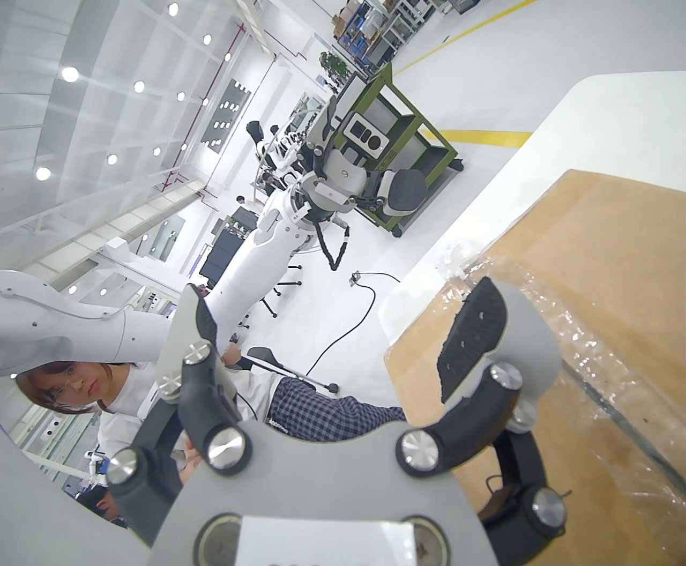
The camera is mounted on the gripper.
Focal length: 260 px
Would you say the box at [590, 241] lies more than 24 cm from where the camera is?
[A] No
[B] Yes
[A]
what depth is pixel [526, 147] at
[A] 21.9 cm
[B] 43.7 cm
[B]
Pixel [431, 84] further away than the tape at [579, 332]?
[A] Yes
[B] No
[A]
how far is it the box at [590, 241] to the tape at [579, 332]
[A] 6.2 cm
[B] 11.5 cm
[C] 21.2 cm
[A]
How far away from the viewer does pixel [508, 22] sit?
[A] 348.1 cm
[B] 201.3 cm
[B]
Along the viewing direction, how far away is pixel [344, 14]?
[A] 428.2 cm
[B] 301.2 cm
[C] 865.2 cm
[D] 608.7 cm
[A]
